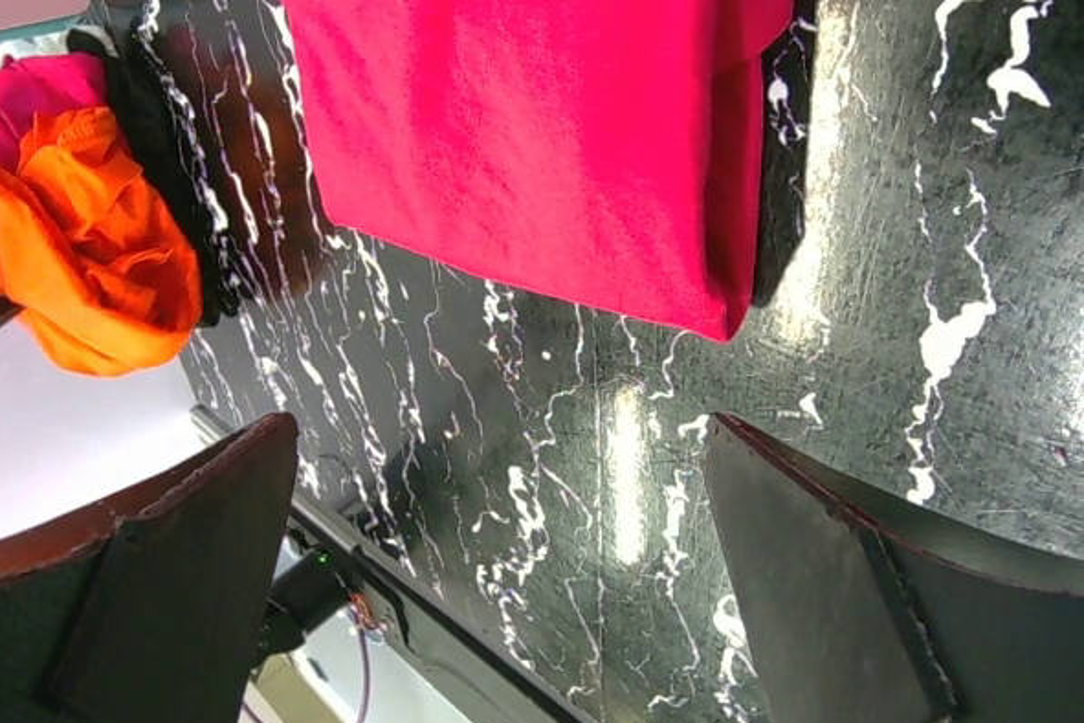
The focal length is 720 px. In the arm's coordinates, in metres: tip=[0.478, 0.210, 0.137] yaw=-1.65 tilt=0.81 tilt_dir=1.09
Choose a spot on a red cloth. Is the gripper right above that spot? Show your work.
Red cloth: pixel (527, 57)
Spot straight below the gripper: (775, 232)
Offset right in the image ≈ -0.070 m
Offset up in the image ≈ 0.048 m
Image right, in the arm's axes = (cos(yaw), sin(yaw)) = (cos(-1.65), sin(-1.65)) = (-0.079, -0.997)
Image up, in the arm's axes = (-sin(yaw), cos(yaw)) = (0.997, -0.079)
Move = offset right · image right + offset up · image up = -0.070 · (-0.079, -0.997) + 0.048 · (0.997, -0.079) = (0.053, 0.066) m
Goal = tip + move = (0.478, 0.210) + (0.053, 0.066) = (0.531, 0.276) m
Length of the move = √(0.053² + 0.066²) = 0.085 m
Lined up (within 0.02 m)? 0.085 ≥ 0.02, so no
